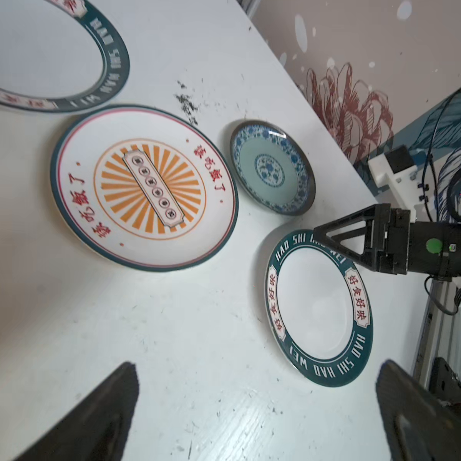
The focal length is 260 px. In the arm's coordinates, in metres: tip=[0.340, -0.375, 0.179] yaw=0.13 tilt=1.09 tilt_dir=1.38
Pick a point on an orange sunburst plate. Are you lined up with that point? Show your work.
Orange sunburst plate: pixel (145, 187)
Where the gripper would land if it went straight down: (150, 384)
Error right in the image ≈ -0.040 m
Error up in the image ≈ 0.167 m
Image right, in the arm's axes = (cos(yaw), sin(yaw)) = (cos(0.13), sin(0.13)) = (0.992, 0.130)
Image up, in the arm's axes = (-sin(yaw), cos(yaw)) = (-0.130, 0.992)
Move = error right · image right + error up · image up = -0.040 · (0.992, 0.130) + 0.167 · (-0.130, 0.992) = (-0.061, 0.160) m
New position = tip + move = (0.340, -0.375) + (-0.061, 0.160) = (0.279, -0.215) m
Length of the move = √((-0.061)² + 0.160²) = 0.171 m
Lined up (within 0.02 m)? 0.171 ≥ 0.02, so no
